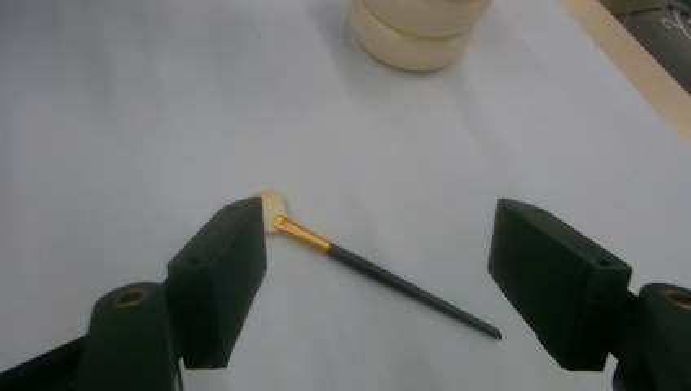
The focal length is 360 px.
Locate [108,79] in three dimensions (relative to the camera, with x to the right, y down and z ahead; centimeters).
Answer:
(-16.1, -7.9, 23.9)

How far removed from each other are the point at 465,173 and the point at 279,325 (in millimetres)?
159

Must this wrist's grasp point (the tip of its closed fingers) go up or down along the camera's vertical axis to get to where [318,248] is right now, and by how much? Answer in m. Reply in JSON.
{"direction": "down", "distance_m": 0.024}

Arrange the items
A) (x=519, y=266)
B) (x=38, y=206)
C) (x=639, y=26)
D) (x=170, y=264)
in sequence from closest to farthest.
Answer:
(x=170, y=264) < (x=519, y=266) < (x=38, y=206) < (x=639, y=26)

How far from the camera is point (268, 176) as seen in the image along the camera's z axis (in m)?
0.225

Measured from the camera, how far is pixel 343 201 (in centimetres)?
22.6

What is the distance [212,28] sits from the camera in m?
0.274

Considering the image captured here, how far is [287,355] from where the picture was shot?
18.2cm

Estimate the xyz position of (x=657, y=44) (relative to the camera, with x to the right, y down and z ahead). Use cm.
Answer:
(142.9, -68.9, 161.1)

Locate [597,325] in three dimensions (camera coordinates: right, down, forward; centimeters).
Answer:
(5.0, 2.6, 6.9)

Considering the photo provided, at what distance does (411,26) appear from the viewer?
0.803 ft

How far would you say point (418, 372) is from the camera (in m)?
0.188

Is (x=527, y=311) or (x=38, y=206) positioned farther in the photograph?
(x=38, y=206)

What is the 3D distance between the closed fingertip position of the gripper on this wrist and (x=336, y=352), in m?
0.107

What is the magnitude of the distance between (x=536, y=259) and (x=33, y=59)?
316 mm

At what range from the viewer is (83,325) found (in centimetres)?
17.4

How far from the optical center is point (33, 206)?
0.195 metres

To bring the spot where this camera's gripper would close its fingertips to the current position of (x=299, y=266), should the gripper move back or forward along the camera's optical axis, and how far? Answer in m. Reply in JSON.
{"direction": "forward", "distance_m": 0.091}

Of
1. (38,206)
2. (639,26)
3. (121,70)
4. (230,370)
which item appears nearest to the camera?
(230,370)

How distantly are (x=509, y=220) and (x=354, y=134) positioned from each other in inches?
6.72

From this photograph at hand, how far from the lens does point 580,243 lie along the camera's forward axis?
7.3 centimetres

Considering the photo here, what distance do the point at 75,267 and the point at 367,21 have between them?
24.4cm

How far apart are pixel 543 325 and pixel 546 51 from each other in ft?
1.078

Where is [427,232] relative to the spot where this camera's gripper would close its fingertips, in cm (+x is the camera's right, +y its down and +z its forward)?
(4.4, 1.7, 11.3)

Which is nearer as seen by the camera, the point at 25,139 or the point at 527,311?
the point at 527,311

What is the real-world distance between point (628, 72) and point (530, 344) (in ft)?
1.053
